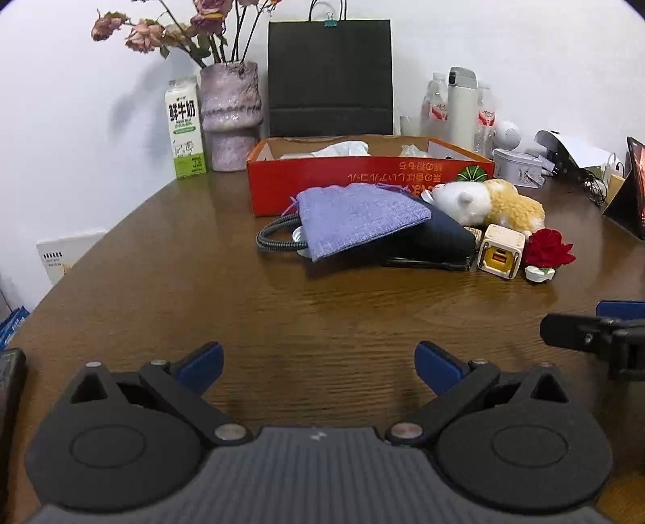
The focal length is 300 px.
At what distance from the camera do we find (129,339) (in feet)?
0.617

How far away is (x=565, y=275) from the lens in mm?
234

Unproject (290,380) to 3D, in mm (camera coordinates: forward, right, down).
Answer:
(162, -17, 63)

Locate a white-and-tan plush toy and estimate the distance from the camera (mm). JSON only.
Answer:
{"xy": [492, 204], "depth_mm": 294}

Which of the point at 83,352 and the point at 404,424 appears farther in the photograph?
the point at 83,352

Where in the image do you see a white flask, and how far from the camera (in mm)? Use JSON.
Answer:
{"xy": [462, 109], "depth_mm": 510}

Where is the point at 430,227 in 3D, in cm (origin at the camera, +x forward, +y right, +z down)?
(23.3, 9.0, -3.4)

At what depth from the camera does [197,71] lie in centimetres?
56.9

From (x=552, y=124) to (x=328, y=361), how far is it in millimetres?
960

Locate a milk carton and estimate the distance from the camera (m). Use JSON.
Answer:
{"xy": [186, 129], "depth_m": 0.557}

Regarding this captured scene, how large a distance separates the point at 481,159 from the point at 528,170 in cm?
24.2

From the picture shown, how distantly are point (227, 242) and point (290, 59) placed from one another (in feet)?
1.411

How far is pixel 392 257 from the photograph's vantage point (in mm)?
258

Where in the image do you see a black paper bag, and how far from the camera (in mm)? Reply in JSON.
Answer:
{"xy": [331, 77], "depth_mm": 513}

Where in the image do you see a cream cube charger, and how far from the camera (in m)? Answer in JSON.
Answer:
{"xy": [502, 252], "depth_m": 0.229}

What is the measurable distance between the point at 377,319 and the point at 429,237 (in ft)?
0.277

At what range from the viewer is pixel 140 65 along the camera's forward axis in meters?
0.536

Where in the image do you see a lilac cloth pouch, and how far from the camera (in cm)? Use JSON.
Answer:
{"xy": [359, 218], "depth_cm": 23.9}

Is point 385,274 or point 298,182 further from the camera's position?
point 298,182

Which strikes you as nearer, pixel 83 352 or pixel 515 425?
pixel 515 425

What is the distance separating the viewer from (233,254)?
288 millimetres

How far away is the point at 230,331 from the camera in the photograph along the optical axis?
197mm

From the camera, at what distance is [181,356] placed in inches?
6.98
